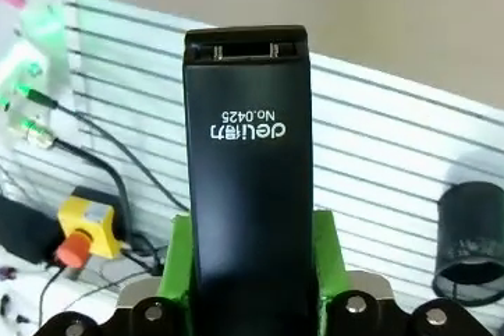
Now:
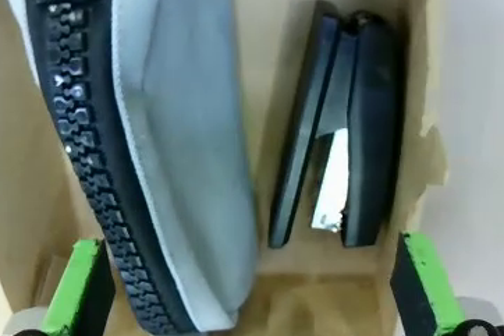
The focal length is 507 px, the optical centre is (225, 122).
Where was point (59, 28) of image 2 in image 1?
out of view
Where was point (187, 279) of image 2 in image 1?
out of view
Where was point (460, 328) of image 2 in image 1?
on the gripper
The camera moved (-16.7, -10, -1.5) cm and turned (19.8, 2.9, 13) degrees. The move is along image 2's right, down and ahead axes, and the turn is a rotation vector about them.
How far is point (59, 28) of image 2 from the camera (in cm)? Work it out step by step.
Match in image 1: out of view, so can't triangulate
Depth by eye ≈ 15.9 cm
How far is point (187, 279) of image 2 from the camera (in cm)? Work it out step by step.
Match in image 1: out of view, so can't triangulate
Depth by eye ≈ 20.2 cm
